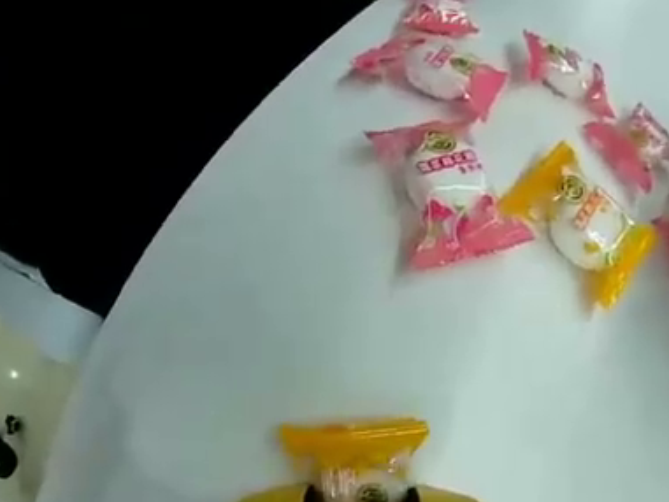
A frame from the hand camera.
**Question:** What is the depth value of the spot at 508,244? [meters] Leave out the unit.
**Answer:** 0.135

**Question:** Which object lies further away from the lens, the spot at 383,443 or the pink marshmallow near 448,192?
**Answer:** pink marshmallow near 448,192

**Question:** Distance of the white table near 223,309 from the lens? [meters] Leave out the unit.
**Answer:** 0.141

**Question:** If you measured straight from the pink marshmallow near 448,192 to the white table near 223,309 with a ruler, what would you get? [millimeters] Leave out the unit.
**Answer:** 98

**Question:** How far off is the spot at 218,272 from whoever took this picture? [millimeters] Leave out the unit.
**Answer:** 147

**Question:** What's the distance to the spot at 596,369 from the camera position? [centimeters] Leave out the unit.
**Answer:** 12.2

